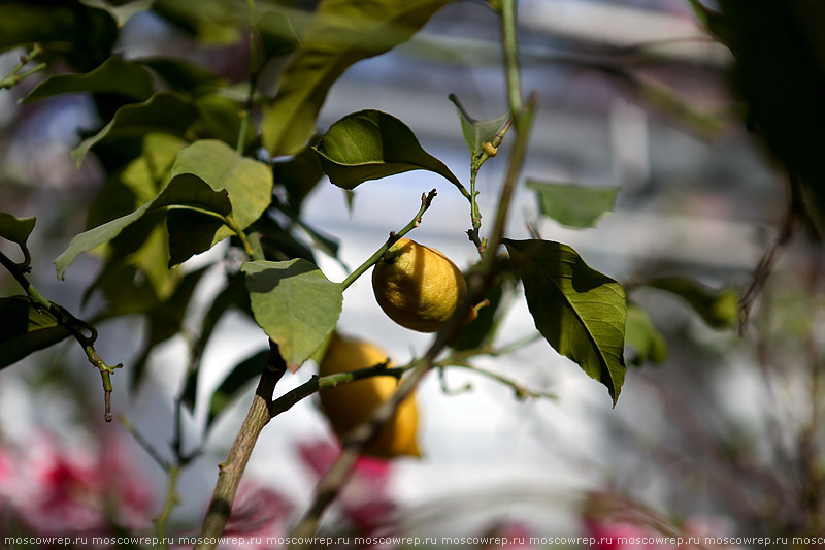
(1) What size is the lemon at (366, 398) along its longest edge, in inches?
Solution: around 3.5 in
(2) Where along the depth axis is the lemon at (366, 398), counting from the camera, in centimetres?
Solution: around 63.0 cm
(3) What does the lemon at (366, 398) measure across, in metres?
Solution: around 0.051 m
